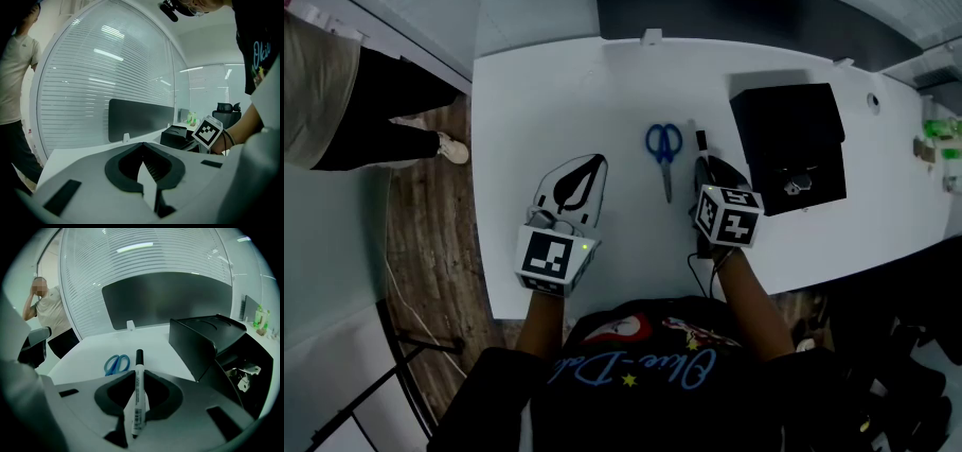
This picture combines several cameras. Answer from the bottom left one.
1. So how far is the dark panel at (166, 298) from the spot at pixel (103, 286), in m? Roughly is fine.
about 0.34 m
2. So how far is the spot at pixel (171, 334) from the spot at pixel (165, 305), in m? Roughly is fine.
about 0.17 m
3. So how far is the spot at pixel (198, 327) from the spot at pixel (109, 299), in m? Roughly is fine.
about 0.37 m
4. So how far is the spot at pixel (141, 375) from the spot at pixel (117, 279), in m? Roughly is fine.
about 0.42 m
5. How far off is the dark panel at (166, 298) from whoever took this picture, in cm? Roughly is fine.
about 26 cm
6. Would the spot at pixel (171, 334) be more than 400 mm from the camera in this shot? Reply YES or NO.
NO
